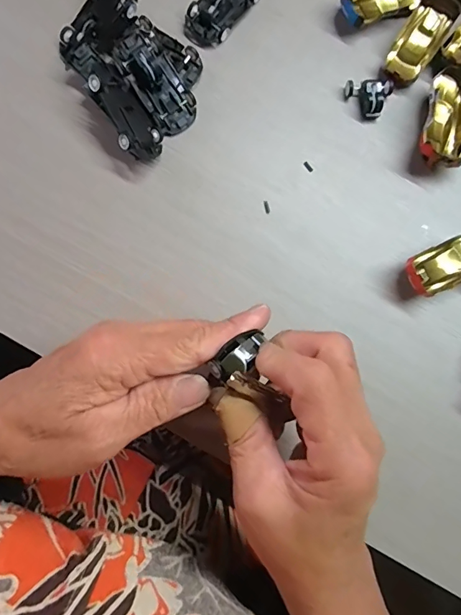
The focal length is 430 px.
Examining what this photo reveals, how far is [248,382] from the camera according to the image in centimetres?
20.2

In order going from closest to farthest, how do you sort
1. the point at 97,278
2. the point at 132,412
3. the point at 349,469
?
the point at 349,469 < the point at 132,412 < the point at 97,278

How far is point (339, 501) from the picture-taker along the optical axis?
0.179 metres

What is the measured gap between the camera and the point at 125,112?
0.270m

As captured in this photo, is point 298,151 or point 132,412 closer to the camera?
point 132,412

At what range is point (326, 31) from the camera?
0.999 feet

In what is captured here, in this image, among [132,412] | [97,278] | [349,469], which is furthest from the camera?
[97,278]

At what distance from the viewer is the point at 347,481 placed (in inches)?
6.97

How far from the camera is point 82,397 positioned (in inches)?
7.46

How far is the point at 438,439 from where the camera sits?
28.3cm

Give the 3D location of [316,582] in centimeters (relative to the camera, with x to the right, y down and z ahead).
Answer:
(3.8, 12.1, 19.7)

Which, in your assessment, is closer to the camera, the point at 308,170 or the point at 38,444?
the point at 38,444

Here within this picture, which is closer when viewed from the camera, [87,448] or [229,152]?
[87,448]

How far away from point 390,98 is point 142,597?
33.3cm

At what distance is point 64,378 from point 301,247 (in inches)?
6.71

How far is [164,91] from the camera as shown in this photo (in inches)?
11.15

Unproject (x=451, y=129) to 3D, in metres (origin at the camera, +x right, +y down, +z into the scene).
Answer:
(0.152, -0.122, 0.295)

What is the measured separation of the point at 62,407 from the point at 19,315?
11.9cm

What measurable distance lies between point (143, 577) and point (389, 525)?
15.4 centimetres

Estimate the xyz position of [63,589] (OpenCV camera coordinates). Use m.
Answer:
(-0.075, 0.125, 0.199)

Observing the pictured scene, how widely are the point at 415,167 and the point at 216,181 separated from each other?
0.140 metres

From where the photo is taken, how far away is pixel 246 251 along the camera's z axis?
0.941ft
